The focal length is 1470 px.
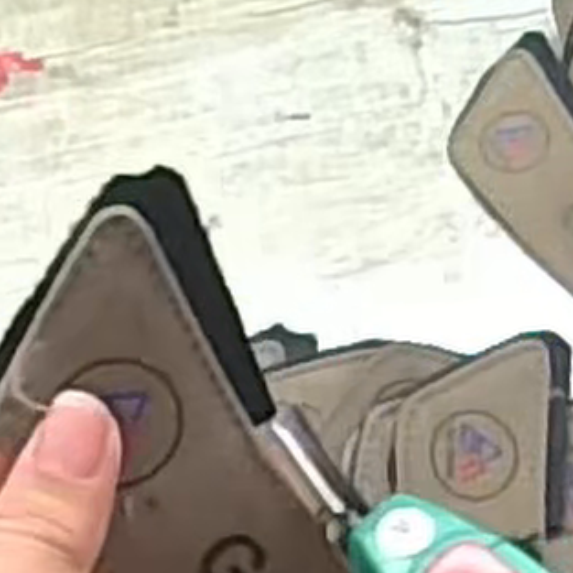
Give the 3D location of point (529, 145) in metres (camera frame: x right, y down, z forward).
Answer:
(0.088, -0.051, 0.527)

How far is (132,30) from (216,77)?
0.043 m

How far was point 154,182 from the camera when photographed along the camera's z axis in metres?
0.279

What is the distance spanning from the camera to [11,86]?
56.6 cm

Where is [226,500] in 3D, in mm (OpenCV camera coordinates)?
(-12, 42, 291)

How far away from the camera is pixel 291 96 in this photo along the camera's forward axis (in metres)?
0.559

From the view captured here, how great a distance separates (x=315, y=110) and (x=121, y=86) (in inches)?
2.96

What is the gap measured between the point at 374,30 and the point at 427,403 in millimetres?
209

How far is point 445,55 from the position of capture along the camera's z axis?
0.569m

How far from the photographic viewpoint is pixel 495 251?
51.2 centimetres

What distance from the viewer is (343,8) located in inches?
23.19

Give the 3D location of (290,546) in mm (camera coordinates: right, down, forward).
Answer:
(1, 52, 297)

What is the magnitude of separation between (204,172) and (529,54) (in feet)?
0.429

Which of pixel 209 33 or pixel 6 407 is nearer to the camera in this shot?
pixel 6 407

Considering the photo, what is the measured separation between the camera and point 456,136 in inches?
21.31

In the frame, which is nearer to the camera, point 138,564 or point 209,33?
point 138,564

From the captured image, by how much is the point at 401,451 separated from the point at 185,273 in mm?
151

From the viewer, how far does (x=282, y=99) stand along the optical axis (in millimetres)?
559

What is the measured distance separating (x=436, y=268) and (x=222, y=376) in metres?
0.233

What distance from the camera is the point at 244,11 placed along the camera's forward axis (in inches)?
23.14
